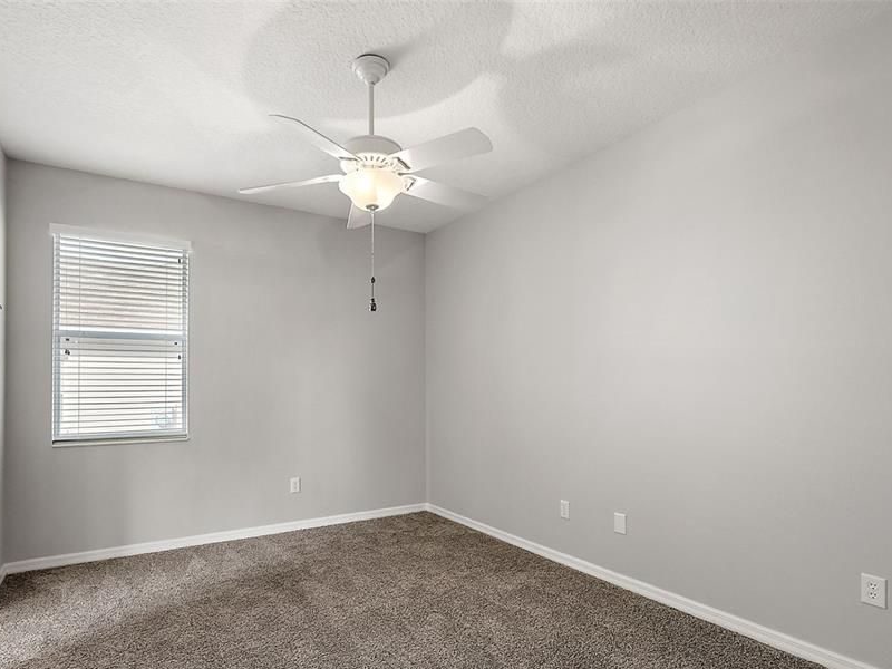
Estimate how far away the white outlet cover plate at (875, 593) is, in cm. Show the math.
Edge pixels: (873, 575), (873, 606)
Actual size ≈ 12.6 cm
Size in pixels = 606 − 575 = 31 px
Focal length ≈ 550 px
Depth = focal length × actual size / size in pixels = 550 × 12.6 / 31 = 223.5 cm
